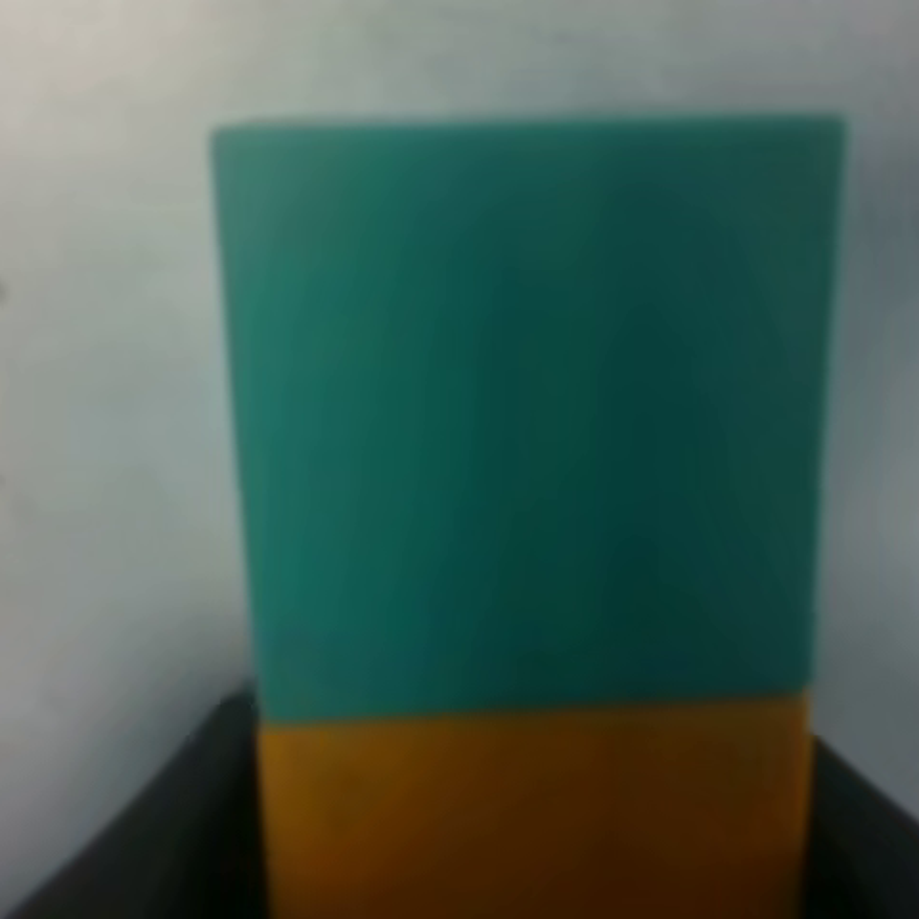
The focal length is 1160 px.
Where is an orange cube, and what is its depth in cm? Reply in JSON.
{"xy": [533, 814], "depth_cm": 9.6}
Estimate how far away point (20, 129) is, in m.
0.107
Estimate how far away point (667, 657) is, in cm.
9.4
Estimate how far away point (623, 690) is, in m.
0.094
